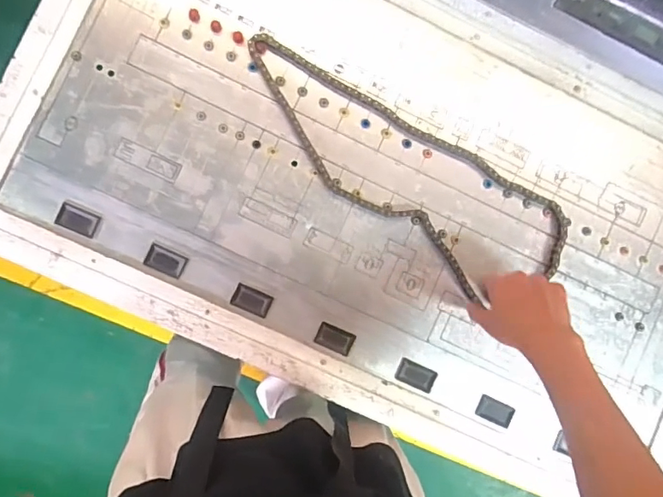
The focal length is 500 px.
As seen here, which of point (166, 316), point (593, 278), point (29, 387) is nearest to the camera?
point (166, 316)

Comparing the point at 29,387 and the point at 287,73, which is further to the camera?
the point at 29,387

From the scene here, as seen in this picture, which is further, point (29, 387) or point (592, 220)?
point (29, 387)

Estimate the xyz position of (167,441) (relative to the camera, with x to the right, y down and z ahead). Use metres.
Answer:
(-0.203, 0.239, 0.624)

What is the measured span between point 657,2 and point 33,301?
5.011 ft

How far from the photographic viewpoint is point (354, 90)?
0.640 meters

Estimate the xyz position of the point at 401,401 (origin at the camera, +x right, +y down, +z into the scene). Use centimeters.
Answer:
(9.0, 19.6, 64.1)

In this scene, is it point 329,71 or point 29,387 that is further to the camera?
point 29,387

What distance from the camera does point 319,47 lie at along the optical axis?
25.56 inches

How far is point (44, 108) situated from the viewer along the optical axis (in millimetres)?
616

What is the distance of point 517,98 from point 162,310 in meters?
0.536

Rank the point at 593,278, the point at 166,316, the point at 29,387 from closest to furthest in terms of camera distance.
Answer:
the point at 166,316
the point at 593,278
the point at 29,387

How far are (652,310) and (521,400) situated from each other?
0.221 m

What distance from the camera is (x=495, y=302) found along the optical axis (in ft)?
1.986

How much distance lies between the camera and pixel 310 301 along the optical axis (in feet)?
2.096

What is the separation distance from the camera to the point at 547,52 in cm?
65.7

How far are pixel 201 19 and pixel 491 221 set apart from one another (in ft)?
1.495

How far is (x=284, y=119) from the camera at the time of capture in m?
0.640

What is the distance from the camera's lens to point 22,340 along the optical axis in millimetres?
1391

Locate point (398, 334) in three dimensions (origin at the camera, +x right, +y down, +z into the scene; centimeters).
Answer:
(8.6, 11.1, 64.7)

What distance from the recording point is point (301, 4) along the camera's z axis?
0.650m

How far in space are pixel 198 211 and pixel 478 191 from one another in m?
0.366

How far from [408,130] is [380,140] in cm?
3.8
